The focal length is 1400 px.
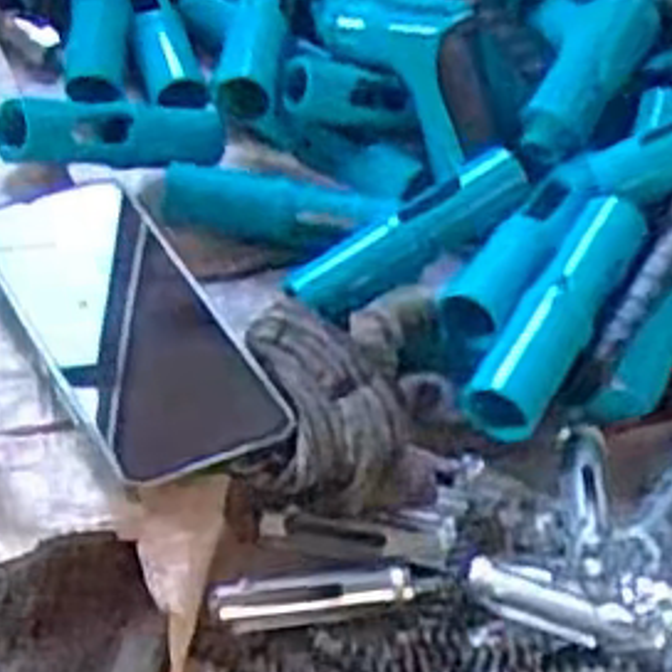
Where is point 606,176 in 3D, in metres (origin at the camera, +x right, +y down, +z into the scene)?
(0.119, -0.071, 0.629)

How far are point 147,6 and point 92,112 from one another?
0.414 ft

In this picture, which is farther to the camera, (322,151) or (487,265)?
(322,151)

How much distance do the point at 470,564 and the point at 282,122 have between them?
0.831 feet

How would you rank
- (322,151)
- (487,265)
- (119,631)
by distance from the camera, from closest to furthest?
(119,631), (487,265), (322,151)

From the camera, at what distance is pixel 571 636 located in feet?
1.696

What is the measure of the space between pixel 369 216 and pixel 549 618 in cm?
21.6

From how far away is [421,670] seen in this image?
50.6cm

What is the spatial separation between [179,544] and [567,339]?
0.602 feet

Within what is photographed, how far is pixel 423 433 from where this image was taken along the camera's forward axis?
0.592 meters

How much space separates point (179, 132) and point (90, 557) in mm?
247

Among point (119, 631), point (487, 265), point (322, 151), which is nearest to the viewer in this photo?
point (119, 631)

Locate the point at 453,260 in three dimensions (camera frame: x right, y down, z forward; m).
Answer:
(0.052, -0.034, 0.636)

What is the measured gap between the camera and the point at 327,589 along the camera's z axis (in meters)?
0.528

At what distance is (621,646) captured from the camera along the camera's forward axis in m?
0.510

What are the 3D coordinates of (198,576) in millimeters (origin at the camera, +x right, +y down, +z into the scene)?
(-50, 87, 506)

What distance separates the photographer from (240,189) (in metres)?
0.658

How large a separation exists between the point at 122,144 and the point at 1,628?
0.239 meters

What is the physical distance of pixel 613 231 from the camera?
0.602 meters

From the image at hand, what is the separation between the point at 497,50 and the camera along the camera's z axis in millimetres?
655

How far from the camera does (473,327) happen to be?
0.593 metres

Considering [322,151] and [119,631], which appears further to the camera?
[322,151]
